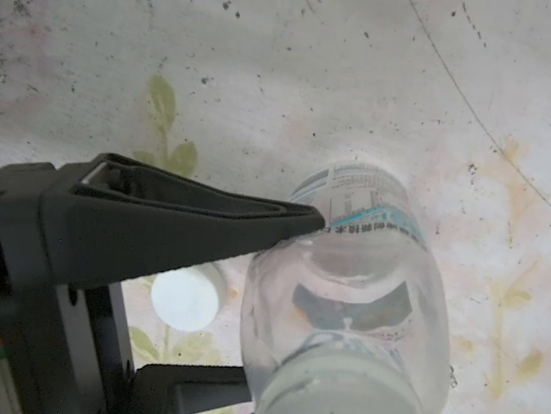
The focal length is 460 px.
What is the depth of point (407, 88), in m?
0.226
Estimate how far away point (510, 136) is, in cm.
23.0
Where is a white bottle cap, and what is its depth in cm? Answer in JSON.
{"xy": [187, 293], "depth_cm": 25.5}
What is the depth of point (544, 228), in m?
0.243
